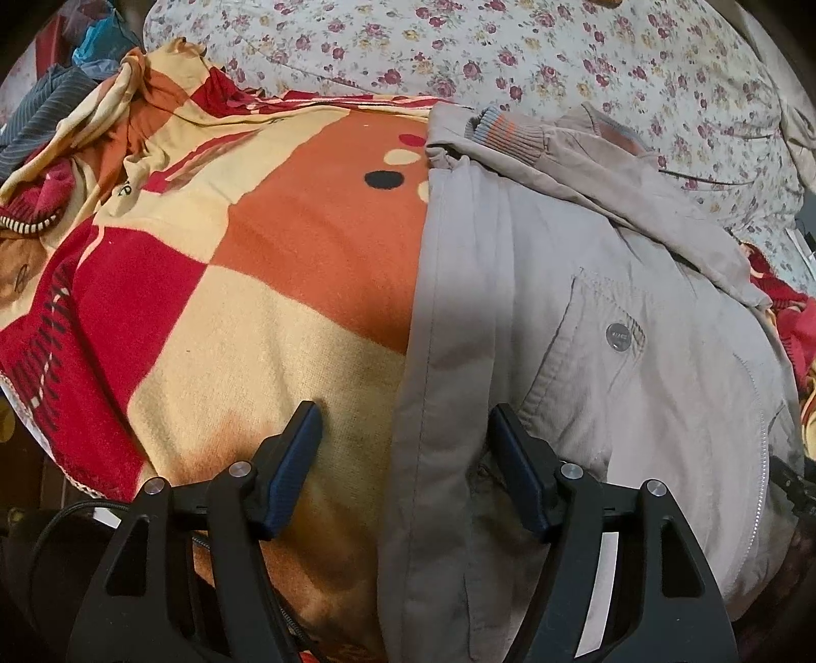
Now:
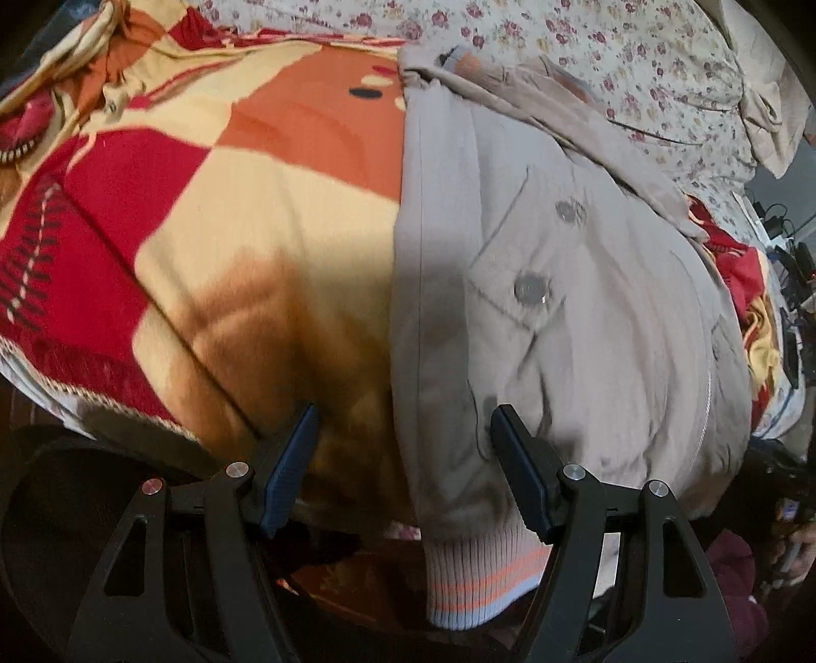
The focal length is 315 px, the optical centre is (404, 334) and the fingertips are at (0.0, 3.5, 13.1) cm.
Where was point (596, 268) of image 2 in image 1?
[649, 410]
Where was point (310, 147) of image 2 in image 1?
[309, 269]
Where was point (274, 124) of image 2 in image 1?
[272, 237]
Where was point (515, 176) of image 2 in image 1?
[557, 294]
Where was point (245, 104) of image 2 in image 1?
[247, 204]
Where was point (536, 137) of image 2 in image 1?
[586, 224]
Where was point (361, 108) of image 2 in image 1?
[376, 203]
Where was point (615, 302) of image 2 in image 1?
[664, 450]
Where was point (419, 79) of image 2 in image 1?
[447, 156]
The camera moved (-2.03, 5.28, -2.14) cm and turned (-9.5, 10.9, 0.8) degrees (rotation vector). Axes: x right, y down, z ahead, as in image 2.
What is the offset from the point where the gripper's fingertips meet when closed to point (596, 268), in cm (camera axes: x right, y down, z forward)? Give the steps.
Same point in image 1: (649, 410)
Lens distortion: too large to triangulate
Depth by eye ≈ 15.4 cm
Right of the camera ≈ 11.1 cm
Down from the camera ≈ -3.8 cm
Offset = (right, down, depth) - fingertips = (11.1, -3.8, 15.4) - (0.0, 3.5, 13.1) = (11.1, -7.3, 2.3) cm
If I closed now, would that point be between the fingertips? no
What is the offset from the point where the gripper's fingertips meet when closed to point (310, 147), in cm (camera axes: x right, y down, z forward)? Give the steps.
Same point in image 1: (309, 269)
Lens distortion: too large to triangulate
Depth by eye ≈ 15.1 cm
Right of the camera ≈ -5.3 cm
Down from the camera ≈ -10.6 cm
Offset = (right, down, depth) - fingertips = (-5.3, -10.6, 15.1) - (0.0, 3.5, 13.1) = (-5.3, -14.1, 2.0) cm
If I closed now, would that point be between the fingertips? no
